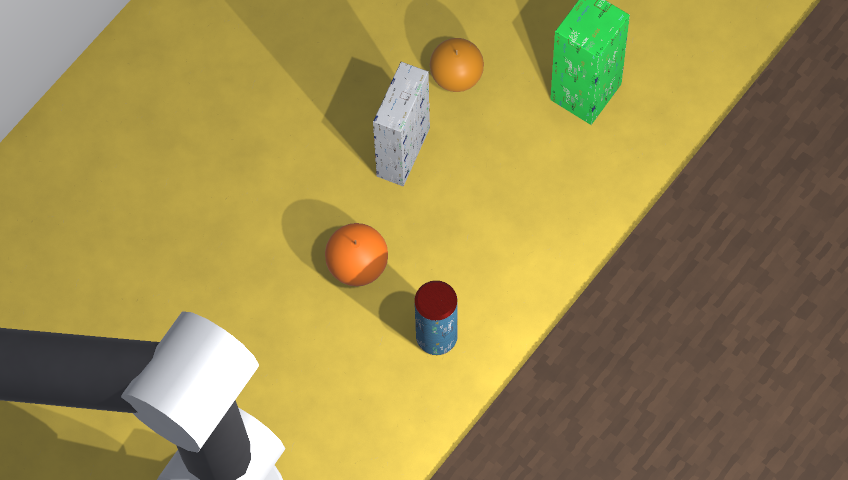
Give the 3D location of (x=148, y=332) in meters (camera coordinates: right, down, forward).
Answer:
(-0.353, 0.118, 3.668)

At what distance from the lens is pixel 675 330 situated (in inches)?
171.05

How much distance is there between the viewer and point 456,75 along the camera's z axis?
147.17 inches

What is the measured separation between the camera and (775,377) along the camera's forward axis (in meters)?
4.31

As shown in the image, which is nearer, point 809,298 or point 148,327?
point 148,327

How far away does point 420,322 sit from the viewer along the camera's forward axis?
356.1 cm

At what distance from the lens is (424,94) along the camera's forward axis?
11.952ft

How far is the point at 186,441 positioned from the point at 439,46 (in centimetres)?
81.9

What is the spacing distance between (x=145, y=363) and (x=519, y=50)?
884mm

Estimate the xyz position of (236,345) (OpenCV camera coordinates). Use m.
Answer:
(-0.205, 0.116, 3.140)

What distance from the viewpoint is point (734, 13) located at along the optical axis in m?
3.83

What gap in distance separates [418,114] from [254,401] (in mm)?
420

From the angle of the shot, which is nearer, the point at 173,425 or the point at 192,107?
the point at 173,425

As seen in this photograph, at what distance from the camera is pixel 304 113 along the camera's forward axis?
148.89 inches

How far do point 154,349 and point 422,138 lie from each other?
705 millimetres

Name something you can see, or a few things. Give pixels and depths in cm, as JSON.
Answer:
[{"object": "can", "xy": [436, 317], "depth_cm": 352.9}]

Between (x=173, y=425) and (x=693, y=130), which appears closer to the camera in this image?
(x=173, y=425)

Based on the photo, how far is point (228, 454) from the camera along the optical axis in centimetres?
329.3
